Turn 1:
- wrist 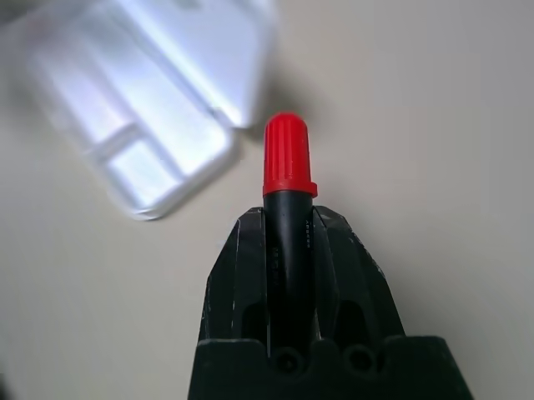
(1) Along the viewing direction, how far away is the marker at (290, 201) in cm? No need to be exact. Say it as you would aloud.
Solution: twelve centimetres
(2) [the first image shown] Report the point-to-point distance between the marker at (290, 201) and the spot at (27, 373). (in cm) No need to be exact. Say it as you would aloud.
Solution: nineteen centimetres
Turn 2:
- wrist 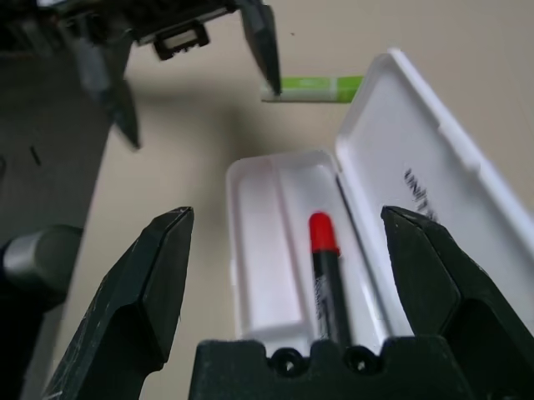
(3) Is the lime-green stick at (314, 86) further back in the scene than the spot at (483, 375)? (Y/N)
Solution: Y
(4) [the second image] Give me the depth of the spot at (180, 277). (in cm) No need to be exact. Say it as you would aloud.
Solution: eleven centimetres
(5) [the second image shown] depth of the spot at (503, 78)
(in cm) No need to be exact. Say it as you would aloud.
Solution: thirty-two centimetres
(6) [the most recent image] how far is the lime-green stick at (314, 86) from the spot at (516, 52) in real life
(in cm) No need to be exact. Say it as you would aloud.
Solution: twenty-two centimetres
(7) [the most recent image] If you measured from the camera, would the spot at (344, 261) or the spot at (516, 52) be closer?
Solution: the spot at (344, 261)
